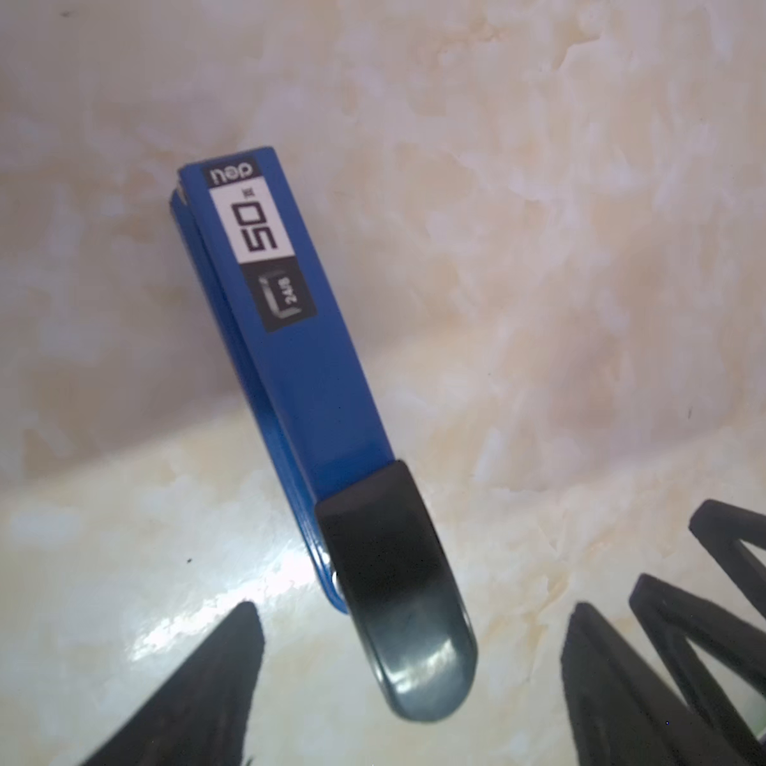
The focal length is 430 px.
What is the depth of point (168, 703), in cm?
6.6
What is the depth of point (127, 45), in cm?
11.9
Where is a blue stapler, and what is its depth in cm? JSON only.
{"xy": [290, 346], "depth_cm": 10.3}
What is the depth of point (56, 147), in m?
0.116
